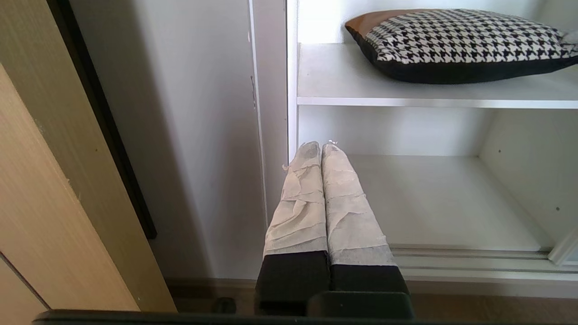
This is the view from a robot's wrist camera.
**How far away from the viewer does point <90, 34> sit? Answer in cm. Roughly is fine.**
~39 centimeters

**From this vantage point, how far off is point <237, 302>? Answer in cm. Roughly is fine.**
~80 centimeters

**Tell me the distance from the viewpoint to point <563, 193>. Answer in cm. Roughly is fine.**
~81 centimeters

